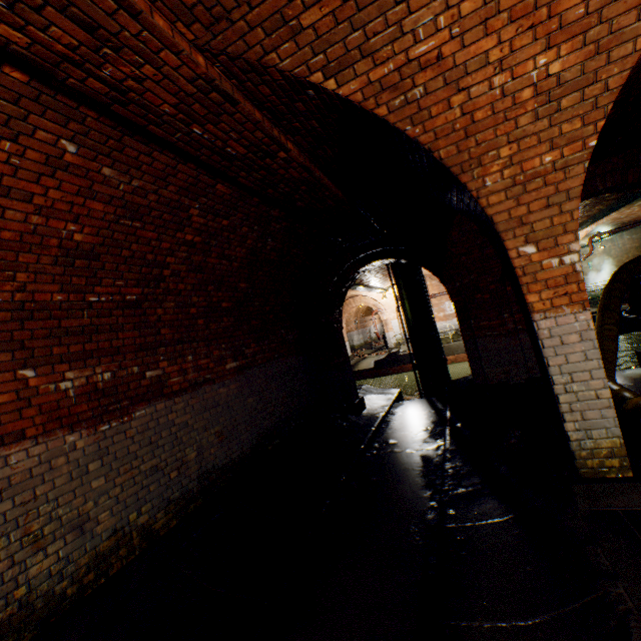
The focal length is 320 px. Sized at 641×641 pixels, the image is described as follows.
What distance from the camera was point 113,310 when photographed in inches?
152

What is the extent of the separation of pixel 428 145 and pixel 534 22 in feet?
3.25

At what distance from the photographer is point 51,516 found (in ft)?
10.0

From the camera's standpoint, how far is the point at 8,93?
220cm

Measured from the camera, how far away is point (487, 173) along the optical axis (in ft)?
9.75

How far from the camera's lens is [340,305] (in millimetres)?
9477

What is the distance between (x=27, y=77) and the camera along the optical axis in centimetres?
217

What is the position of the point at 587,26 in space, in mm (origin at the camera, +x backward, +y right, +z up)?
(-2277, 1897, 2089)

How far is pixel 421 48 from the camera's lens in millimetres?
2410

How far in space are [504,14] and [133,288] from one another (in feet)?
14.5

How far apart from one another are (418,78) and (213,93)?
1.65 m

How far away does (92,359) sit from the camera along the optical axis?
366 cm

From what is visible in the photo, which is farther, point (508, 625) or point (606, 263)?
point (606, 263)

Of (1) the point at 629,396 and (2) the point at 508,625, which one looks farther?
(1) the point at 629,396

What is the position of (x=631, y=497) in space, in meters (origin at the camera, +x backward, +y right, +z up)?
(-2.86, 2.78, -1.58)

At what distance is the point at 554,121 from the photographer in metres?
2.67

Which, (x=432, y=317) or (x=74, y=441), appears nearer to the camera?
(x=74, y=441)

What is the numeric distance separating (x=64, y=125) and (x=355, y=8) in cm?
237

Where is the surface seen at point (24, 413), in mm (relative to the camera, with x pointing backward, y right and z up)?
(-3037, -2805, -878)

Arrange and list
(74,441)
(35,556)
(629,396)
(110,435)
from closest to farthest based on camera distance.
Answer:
(35,556) < (74,441) < (110,435) < (629,396)

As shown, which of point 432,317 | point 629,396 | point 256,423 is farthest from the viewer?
point 432,317

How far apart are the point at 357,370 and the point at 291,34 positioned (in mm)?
21022

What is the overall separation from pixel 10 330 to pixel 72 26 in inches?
101
